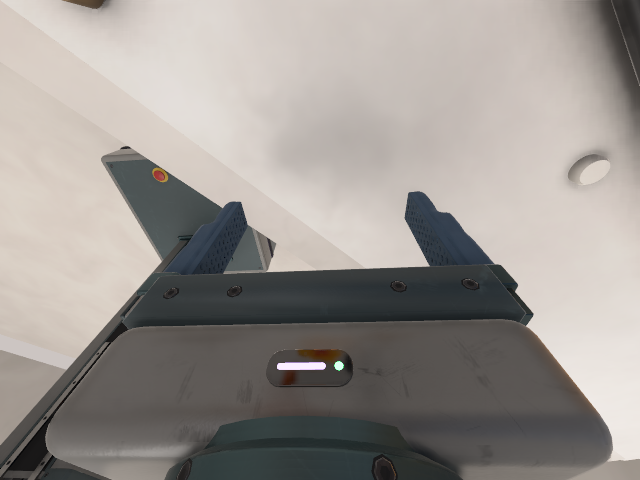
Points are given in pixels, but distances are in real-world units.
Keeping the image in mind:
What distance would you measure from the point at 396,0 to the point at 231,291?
0.626 feet

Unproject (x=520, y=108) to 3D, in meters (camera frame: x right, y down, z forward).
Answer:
(0.148, -0.097, 0.174)

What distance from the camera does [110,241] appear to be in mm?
1259

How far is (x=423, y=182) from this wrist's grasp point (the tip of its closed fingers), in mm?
105

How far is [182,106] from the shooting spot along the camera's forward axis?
0.180 metres

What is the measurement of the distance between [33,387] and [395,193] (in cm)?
328.1

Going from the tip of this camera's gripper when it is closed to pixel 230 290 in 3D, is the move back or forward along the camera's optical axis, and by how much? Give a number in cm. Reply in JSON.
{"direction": "back", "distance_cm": 8.9}

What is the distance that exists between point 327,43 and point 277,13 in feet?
0.114

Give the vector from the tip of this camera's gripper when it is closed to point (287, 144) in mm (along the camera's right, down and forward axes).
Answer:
(-29, -58, 31)

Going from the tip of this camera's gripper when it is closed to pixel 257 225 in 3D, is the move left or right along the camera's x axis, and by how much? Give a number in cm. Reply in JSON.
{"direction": "left", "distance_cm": 6.7}

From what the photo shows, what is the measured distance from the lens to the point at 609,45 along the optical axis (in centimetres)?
15.2

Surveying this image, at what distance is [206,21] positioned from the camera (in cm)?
15.1

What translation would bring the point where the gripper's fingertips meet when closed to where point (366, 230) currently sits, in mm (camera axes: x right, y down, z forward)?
(45, 11, 78)

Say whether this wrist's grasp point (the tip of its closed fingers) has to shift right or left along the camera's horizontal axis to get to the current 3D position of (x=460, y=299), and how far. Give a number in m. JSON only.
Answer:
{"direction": "right", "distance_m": 0.036}

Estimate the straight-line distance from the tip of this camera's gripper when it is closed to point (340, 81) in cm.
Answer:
9.3

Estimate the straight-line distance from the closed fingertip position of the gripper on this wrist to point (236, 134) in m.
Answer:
0.099

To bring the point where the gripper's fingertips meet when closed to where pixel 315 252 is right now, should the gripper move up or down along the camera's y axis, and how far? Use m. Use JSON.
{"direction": "down", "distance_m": 0.035}

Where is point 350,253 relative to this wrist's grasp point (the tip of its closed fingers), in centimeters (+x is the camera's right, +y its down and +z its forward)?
(3.1, 3.6, 9.6)

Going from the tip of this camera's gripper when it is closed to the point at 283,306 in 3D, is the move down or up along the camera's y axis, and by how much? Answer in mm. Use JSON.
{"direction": "down", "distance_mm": 40}

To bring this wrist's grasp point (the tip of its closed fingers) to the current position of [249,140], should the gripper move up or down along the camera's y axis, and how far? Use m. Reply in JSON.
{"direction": "up", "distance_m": 0.061}
